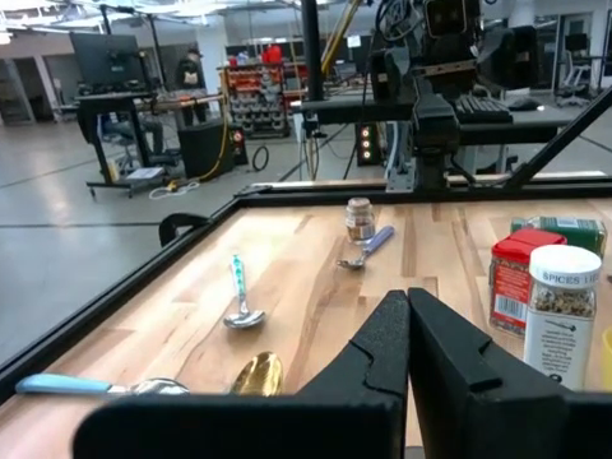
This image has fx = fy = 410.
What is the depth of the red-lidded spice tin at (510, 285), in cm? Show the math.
Real size ≈ 9.6 cm
Opposite edges: (493, 324), (535, 230)
Size in pixels = sqrt((535 - 493)^2 + (324 - 230)^2) = 103 px
Depth = focal length * real size / size in pixels = 410 * 9.6 / 103 = 38.2 cm
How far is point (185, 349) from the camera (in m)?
0.389
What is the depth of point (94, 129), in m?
3.942
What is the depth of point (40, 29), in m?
4.615
